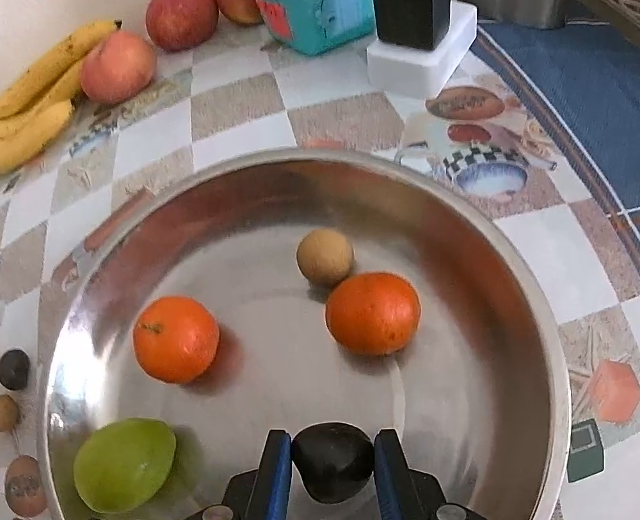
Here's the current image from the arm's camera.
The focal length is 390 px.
Compute the depth of the metal bowl seen at (535, 311) in camera coordinates.
Answer:
Around 13 centimeters
How distant is point (132, 504) from the metal bowl seen at (535, 311)?
Answer:
Around 18 centimeters
hey which is further back, point (638, 445) or point (256, 485)
Answer:
Point (638, 445)
Tell me the distance from the viewpoint to point (132, 504).
Answer:
Around 13 centimeters
Which of these is closer to the viewer: point (286, 68) or point (467, 204)?
Answer:
Point (467, 204)
Report the depth value at point (402, 368).
Answer:
Around 16 centimeters
Tell me the distance between the camera and point (364, 344).
Answer:
Around 14 centimeters
